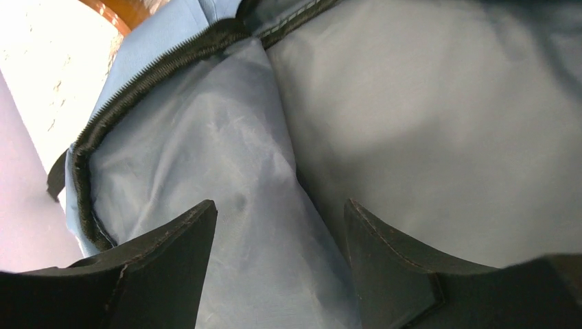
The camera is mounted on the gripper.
Suppose someone exchanges the positions of the black strap at (55, 179) and the zipper at (225, 32); where would the black strap at (55, 179) sit relative to the zipper at (225, 32) in the photo, left or right? Format: JSON

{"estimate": "right"}

Suppose the image is mirrored so that its left and right trade places. Is the black strap at (55, 179) then on the left or right side? Format: JSON

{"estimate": "right"}

If the camera moved only as far as the zipper at (225, 32) is away, would it still fall short of the black strap at (55, 179)? Format: JSON

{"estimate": "yes"}

If this scene were split into depth-ordered layers for compositing, would the layer for the black strap at (55, 179) sit above the layer for the zipper at (225, 32)? Format: JSON

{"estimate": "no"}

